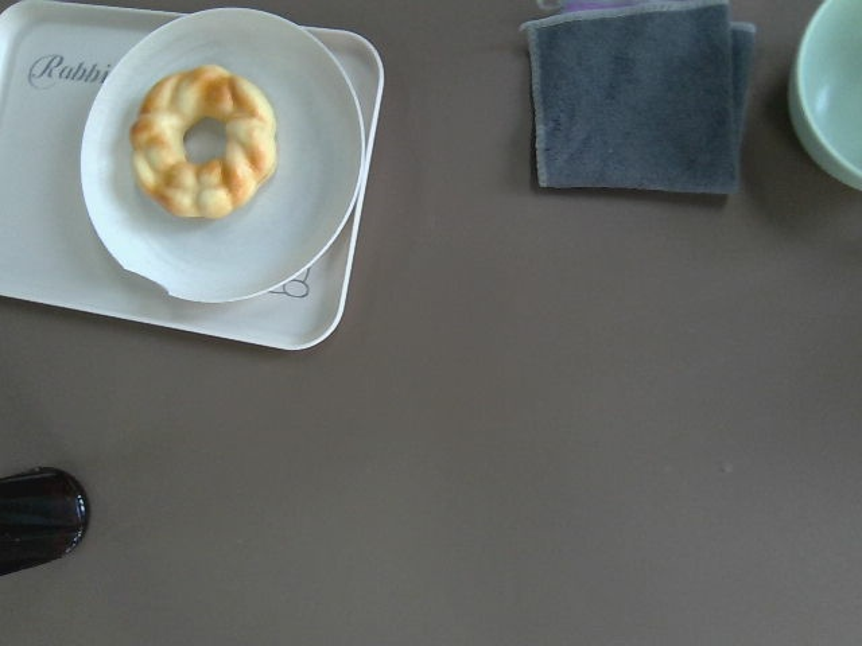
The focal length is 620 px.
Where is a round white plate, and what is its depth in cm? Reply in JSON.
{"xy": [237, 256], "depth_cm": 43.2}
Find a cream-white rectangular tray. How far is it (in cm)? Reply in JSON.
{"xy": [61, 47], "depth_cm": 46.8}
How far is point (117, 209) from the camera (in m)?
0.44
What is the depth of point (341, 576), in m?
0.41
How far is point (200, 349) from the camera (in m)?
0.44
